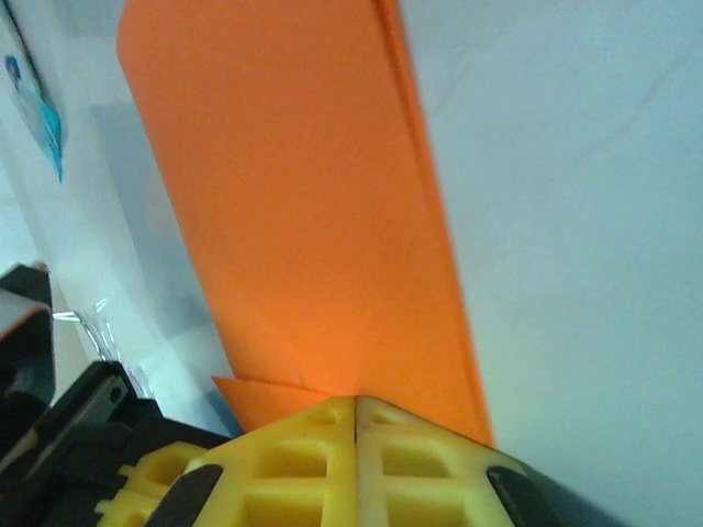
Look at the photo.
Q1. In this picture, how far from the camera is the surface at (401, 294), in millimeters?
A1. About 74 mm.

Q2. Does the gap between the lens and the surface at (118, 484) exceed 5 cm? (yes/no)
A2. yes

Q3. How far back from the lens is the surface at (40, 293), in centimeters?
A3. Around 11.3 cm.

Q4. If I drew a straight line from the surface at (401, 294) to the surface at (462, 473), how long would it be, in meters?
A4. 0.029 m

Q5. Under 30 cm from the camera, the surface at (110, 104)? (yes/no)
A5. yes

